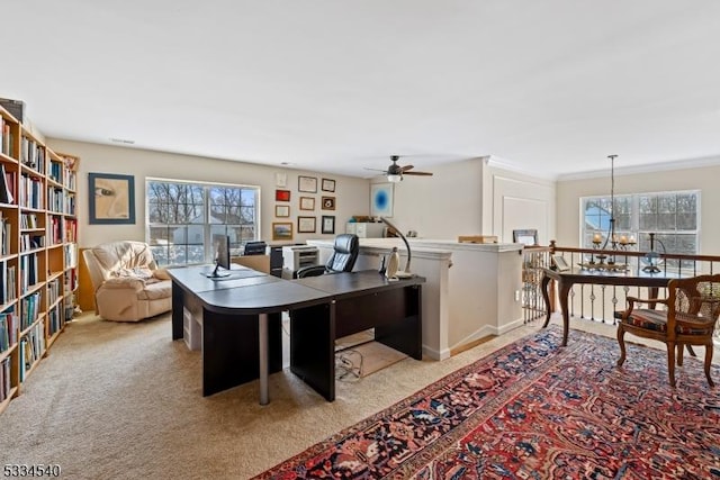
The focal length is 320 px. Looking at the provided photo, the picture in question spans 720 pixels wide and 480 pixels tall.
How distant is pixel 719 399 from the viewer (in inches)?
86.4

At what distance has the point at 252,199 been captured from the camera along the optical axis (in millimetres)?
5812

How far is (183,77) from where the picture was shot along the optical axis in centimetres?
243

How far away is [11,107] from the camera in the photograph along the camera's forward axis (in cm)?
254

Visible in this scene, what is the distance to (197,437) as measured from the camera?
70.6 inches

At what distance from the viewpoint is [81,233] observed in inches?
171

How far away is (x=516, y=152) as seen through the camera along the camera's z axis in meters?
4.79

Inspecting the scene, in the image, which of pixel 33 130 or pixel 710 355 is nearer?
pixel 710 355

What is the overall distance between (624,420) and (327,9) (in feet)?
9.69

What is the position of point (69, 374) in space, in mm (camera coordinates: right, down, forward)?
(-2316, 1075, 2533)

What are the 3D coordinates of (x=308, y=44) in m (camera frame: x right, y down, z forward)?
(-0.32, -1.23, 2.00)

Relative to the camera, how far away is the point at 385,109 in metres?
3.11

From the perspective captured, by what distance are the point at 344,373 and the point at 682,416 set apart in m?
2.22

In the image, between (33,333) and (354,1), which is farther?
(33,333)

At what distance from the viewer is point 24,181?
2469 millimetres

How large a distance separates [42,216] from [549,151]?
20.0 feet

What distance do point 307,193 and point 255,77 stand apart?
13.4ft

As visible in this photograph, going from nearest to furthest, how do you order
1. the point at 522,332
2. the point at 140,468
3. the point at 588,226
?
1. the point at 140,468
2. the point at 522,332
3. the point at 588,226

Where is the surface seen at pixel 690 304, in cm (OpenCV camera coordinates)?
(297, 58, 286)

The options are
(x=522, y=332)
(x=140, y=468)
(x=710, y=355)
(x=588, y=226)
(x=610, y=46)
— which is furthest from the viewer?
(x=588, y=226)

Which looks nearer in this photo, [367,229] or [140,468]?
[140,468]

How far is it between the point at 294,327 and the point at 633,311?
9.41 feet

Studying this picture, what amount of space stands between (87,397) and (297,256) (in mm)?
2839
